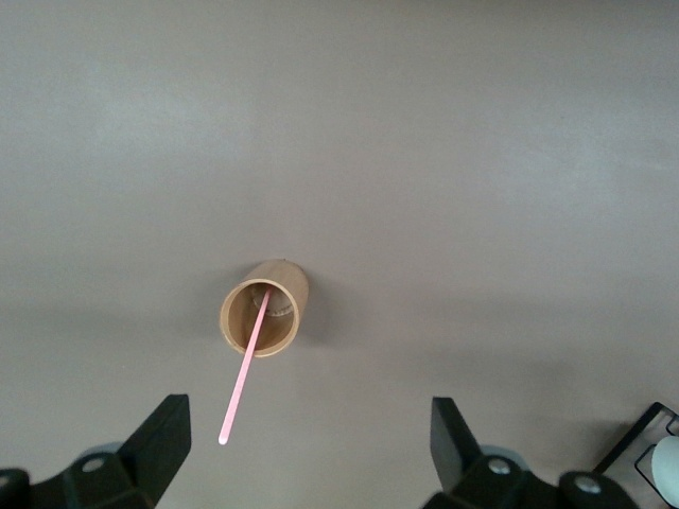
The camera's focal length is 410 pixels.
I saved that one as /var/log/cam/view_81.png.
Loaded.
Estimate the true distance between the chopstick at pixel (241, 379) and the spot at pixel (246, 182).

24.6 centimeters

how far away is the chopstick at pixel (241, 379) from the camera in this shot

37.9 centimeters

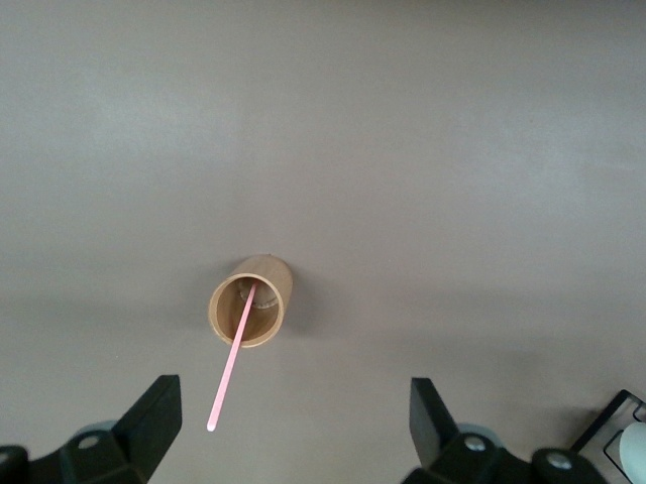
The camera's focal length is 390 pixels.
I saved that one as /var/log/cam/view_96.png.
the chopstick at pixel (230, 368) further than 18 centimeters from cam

yes

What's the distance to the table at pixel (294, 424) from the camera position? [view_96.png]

56.5 centimeters

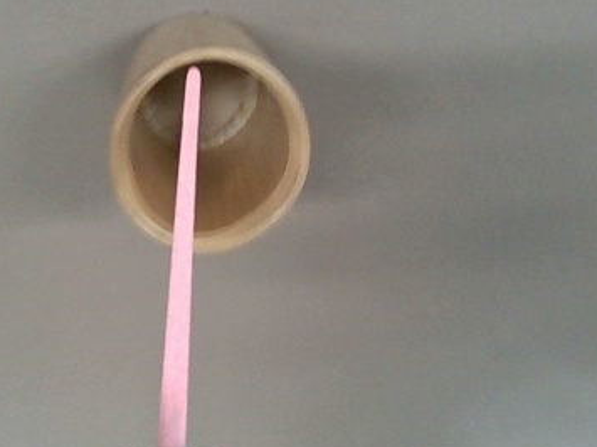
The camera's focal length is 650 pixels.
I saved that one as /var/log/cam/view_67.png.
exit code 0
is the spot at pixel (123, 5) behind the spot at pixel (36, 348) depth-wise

no

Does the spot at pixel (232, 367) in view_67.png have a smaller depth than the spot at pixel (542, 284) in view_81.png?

yes

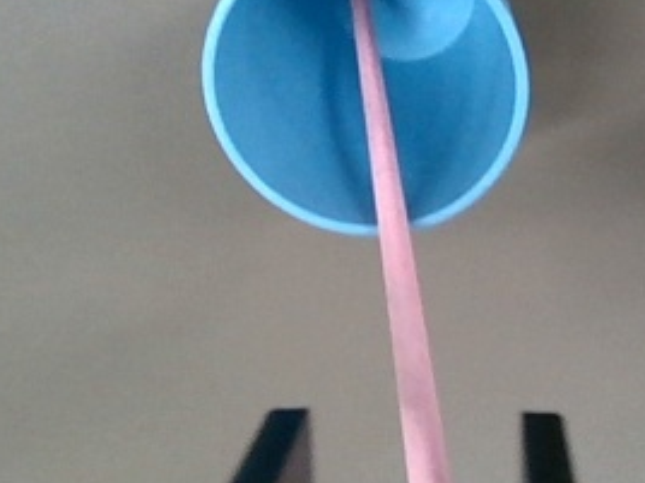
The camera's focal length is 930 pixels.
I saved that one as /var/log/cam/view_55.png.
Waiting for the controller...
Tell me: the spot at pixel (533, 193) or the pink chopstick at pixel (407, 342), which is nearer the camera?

the pink chopstick at pixel (407, 342)

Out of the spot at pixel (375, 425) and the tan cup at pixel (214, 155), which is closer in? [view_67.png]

the tan cup at pixel (214, 155)

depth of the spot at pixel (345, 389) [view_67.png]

47.7 centimeters

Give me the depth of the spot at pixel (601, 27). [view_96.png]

49.0 centimeters

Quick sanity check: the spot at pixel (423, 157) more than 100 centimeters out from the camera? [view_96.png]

no

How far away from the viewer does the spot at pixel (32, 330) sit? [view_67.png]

41.3 centimeters

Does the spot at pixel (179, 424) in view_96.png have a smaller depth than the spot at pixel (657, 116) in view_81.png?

yes

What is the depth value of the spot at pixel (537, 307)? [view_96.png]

54.0 centimeters

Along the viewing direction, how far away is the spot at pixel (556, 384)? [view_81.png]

55.3 centimeters

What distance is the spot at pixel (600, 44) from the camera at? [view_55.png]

30.9 centimeters

